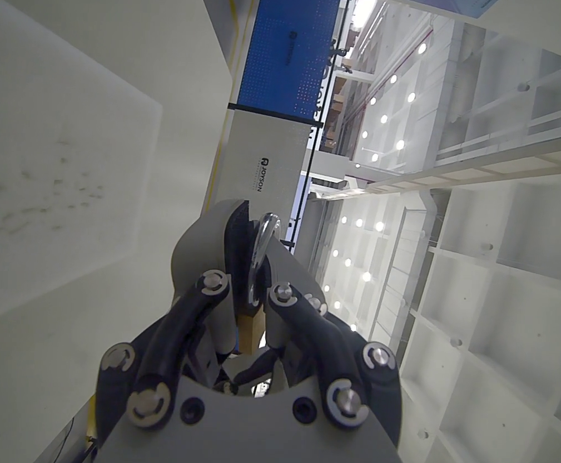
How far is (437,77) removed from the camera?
480.7cm

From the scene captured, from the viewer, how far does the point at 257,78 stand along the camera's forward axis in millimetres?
2762

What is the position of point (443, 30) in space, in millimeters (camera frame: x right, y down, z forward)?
(2959, -3627, 4721)

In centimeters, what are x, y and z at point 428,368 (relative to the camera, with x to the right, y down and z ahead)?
(258.8, 239.1, 476.9)

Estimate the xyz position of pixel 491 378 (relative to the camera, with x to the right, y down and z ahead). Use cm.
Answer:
(291.3, 203.1, 373.4)

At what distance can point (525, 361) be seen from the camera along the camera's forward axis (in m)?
3.449

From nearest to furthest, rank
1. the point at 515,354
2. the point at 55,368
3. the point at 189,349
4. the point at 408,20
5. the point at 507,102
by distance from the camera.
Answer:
the point at 189,349 → the point at 55,368 → the point at 515,354 → the point at 507,102 → the point at 408,20

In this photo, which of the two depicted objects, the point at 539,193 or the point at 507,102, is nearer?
the point at 539,193

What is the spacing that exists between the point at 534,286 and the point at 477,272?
76.2cm

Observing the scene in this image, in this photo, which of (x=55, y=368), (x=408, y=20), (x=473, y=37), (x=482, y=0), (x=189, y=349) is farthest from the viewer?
(x=408, y=20)

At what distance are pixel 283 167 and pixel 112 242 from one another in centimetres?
269.2

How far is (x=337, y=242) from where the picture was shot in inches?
292.64

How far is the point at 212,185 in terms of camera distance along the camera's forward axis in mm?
2875

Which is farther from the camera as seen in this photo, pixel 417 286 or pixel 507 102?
pixel 417 286

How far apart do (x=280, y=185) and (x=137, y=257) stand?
8.522ft

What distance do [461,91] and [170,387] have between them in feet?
19.774

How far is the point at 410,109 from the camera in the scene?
541.5 centimetres

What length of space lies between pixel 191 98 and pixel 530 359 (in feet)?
15.869

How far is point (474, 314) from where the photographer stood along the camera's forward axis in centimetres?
410.9

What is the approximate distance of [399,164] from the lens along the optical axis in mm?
5633

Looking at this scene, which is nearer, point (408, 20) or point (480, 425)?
point (480, 425)

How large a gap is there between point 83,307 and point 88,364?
0.348 ft

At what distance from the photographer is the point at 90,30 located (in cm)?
17.4
